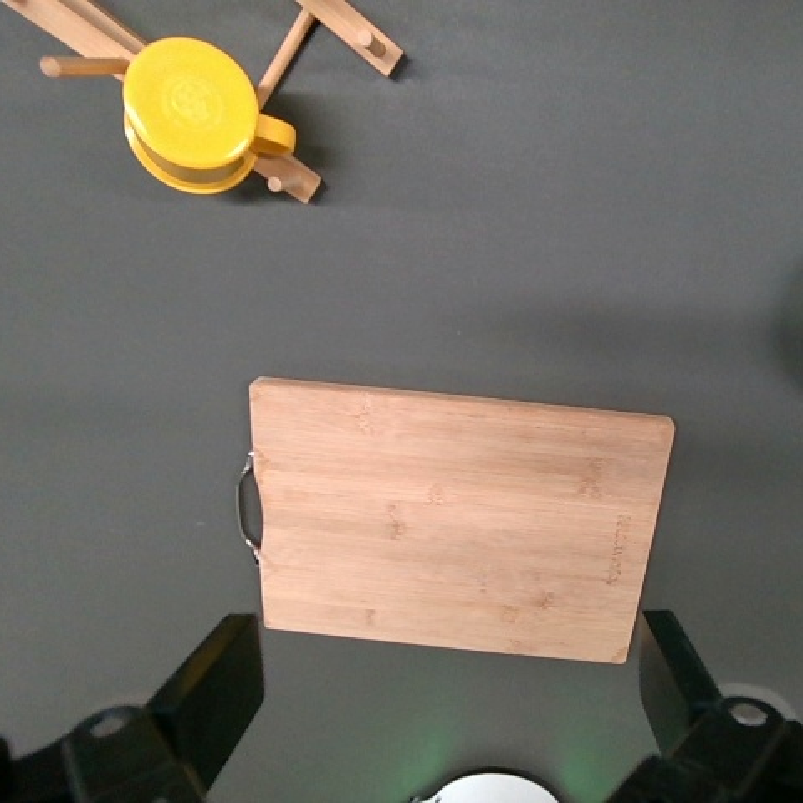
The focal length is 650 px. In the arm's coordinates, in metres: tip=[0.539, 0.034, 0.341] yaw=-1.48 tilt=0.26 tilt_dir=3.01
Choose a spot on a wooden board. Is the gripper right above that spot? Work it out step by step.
Wooden board: at (434, 519)
Where the gripper would land: (504, 335)
Error right in the picture ≈ -0.060 m
Error up in the picture ≈ -0.151 m
Picture right, in the arm's axes = (cos(yaw), sin(yaw)) = (cos(-1.48), sin(-1.48)) = (0.091, -0.996)
Picture up, in the arm's axes = (-sin(yaw), cos(yaw)) = (0.996, 0.091)
Move = error right · picture right + error up · picture up = -0.060 · (0.091, -0.996) + (-0.151) · (0.996, 0.091) = (-0.156, 0.046) m
Goal = tip + move = (0.539, 0.034) + (-0.156, 0.046) = (0.383, 0.080) m
Distance to move = √((-0.156)² + 0.046²) = 0.163 m
Lined up (within 0.02 m)? 0.163 ≥ 0.02, so no
